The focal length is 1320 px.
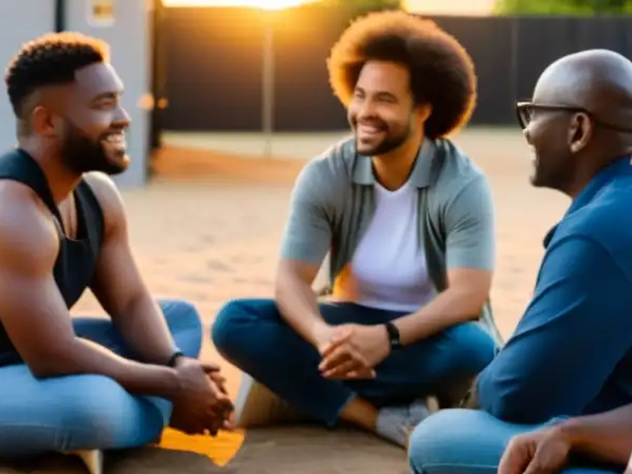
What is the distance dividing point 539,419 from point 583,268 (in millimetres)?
489

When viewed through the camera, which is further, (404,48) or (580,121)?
(404,48)

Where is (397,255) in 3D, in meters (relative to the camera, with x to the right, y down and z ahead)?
(0.29, 0.07, 4.65)

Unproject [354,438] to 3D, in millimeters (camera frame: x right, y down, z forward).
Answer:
(134, 704, 4632)

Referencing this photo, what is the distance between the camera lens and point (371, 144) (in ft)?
14.9

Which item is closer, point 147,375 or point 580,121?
point 580,121

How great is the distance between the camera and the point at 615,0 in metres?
35.5

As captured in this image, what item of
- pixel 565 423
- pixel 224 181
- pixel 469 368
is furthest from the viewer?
pixel 224 181

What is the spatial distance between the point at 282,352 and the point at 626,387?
1765mm

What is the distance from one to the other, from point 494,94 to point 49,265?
80.4ft

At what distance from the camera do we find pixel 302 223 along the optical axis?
4.64 meters

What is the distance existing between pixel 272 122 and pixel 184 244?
15.6m

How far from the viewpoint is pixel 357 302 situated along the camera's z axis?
187 inches

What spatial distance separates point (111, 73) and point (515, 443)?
173cm

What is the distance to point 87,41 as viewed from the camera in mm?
3983

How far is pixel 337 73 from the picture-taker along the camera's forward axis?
4.93 meters

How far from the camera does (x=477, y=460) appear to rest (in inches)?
129

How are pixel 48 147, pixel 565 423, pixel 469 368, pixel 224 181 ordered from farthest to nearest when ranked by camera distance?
pixel 224 181 → pixel 469 368 → pixel 48 147 → pixel 565 423

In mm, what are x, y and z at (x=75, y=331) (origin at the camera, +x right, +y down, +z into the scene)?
(-821, 323, 4550)

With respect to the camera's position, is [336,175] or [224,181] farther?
[224,181]

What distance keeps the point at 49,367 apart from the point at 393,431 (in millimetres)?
1243

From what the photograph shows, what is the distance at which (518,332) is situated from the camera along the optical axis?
305 cm

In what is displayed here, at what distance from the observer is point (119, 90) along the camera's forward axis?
3.97 meters
